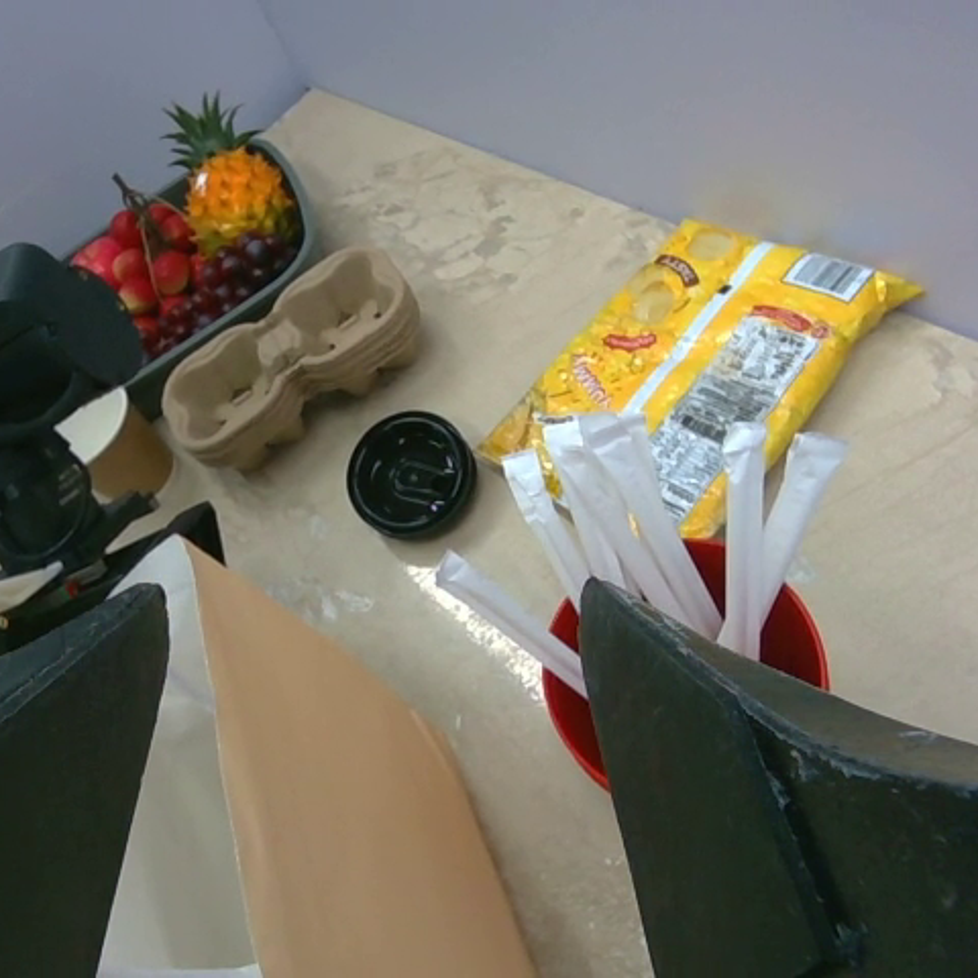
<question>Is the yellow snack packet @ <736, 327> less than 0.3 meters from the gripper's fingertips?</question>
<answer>No</answer>
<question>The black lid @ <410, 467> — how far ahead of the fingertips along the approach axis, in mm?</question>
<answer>~301 millimeters</answer>
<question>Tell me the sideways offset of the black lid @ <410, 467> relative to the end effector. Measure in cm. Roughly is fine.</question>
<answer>Right by 2 centimeters</answer>
